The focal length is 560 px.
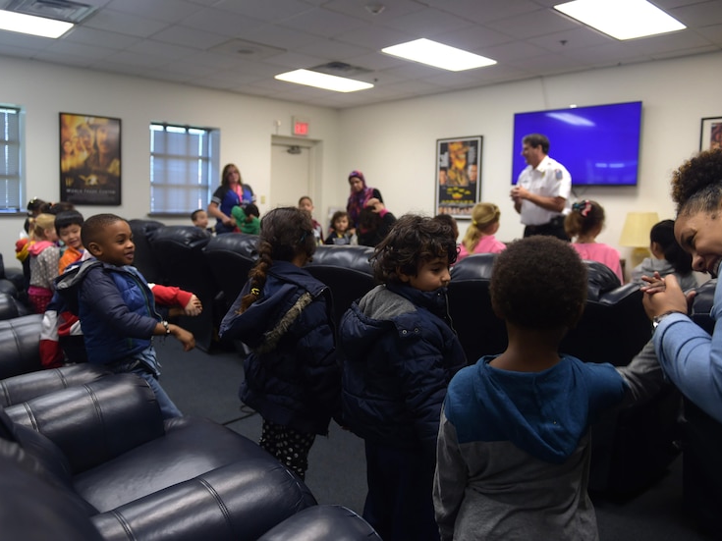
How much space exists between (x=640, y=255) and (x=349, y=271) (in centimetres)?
440

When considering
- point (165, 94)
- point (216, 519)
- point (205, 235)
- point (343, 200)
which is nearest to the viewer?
point (216, 519)

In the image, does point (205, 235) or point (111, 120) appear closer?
point (205, 235)

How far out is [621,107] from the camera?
5.86 metres

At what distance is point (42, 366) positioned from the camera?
243 cm

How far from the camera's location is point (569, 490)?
102 centimetres

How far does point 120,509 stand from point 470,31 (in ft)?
16.0

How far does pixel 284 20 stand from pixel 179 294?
3345mm

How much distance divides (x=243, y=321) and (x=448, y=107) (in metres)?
6.53

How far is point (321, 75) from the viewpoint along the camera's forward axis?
22.7 feet

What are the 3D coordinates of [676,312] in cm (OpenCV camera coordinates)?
(56, 7, 98)

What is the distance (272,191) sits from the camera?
29.1ft

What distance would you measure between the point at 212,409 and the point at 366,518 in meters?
1.78

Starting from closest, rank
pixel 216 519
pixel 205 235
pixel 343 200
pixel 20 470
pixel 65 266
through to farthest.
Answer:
pixel 20 470
pixel 216 519
pixel 65 266
pixel 205 235
pixel 343 200

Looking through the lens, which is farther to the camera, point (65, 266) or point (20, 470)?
point (65, 266)

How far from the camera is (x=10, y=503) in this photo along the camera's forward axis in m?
0.46

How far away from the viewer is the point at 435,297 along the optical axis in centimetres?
149

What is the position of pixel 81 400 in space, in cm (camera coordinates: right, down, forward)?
(-84, 39, 168)

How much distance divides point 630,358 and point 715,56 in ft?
15.4

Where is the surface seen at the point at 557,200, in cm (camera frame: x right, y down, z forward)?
(149, -53, 423)

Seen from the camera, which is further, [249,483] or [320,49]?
[320,49]

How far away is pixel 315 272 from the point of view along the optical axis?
2708 millimetres

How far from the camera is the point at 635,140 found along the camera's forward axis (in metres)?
5.82
